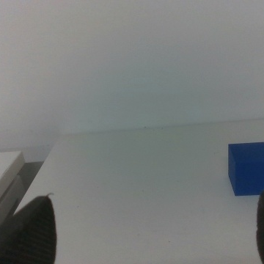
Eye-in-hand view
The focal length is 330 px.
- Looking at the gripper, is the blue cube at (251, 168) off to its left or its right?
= right
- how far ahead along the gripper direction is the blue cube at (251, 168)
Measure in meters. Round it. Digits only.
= 0.26
